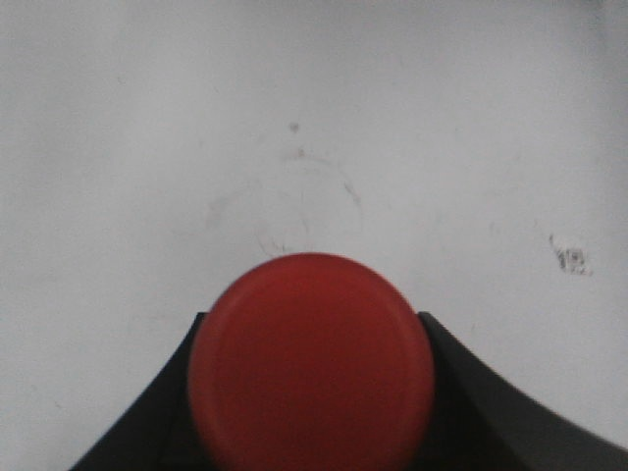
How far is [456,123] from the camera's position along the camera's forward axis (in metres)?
0.274

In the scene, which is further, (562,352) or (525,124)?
(525,124)

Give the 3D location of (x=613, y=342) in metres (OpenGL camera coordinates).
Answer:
(0.139, -0.056, -0.227)

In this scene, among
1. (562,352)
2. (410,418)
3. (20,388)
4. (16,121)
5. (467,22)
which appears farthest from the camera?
(467,22)

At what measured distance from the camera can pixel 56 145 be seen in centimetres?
25.6

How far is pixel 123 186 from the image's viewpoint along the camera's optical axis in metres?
0.246

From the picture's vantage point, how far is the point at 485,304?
0.757ft

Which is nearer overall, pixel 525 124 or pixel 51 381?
pixel 51 381

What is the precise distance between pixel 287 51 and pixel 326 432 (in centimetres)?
25.6

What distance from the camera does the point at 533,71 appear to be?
0.296m

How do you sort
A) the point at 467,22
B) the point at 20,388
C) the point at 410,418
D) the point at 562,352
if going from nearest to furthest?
1. the point at 410,418
2. the point at 20,388
3. the point at 562,352
4. the point at 467,22

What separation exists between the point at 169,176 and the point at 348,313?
187 mm

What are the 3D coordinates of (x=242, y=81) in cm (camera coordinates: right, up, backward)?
(-4.1, 8.1, -28.2)

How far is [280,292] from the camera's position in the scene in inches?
3.40

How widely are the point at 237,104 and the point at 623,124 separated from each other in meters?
0.221

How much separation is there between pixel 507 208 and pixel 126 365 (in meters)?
0.197

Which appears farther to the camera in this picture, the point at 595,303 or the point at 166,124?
the point at 166,124

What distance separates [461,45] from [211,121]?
0.162m

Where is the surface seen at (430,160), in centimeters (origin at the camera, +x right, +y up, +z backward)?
(6.3, 3.3, -26.2)

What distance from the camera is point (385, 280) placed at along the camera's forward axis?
9.3 cm

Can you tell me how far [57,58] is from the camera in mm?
284

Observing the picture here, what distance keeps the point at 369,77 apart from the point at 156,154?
0.427 feet

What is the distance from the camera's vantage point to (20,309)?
0.216m
